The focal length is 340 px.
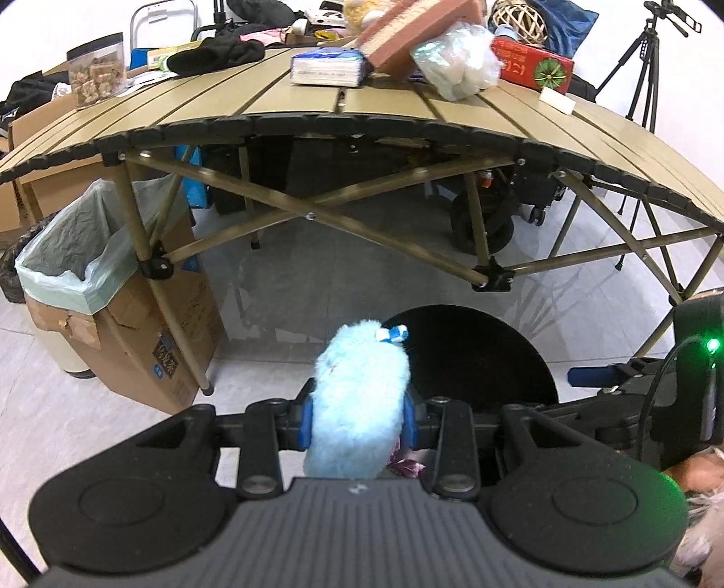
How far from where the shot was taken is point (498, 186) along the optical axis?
0.80 meters

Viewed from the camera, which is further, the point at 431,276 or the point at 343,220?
the point at 431,276

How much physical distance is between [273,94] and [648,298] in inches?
49.47

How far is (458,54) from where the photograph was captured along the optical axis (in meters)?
0.18

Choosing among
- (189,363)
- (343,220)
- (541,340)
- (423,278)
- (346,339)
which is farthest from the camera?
(423,278)

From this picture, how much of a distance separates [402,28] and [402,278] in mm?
656

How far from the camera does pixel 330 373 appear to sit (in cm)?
12.8

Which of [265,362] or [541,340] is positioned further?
[541,340]

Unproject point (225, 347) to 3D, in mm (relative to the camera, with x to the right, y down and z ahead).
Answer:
(-277, 91, 656)

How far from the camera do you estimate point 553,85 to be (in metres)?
0.40

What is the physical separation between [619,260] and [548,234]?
33.0 centimetres

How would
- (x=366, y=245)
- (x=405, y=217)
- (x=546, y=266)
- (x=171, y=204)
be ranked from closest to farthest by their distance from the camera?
(x=546, y=266)
(x=171, y=204)
(x=366, y=245)
(x=405, y=217)

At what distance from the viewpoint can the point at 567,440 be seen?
0.232ft

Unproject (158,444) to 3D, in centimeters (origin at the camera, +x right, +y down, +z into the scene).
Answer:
(-5.3, 3.7, 7.2)

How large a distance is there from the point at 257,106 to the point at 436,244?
0.80m

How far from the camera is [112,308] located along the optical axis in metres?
0.32

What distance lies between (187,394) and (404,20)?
616 millimetres

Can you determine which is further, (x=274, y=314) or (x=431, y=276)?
(x=431, y=276)

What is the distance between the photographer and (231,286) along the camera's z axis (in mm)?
773

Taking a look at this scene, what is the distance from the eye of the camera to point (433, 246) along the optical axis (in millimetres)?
921

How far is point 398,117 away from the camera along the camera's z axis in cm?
17.0

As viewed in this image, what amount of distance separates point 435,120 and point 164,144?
0.17m

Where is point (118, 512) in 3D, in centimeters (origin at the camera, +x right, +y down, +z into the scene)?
(-4.4, 3.8, 4.0)
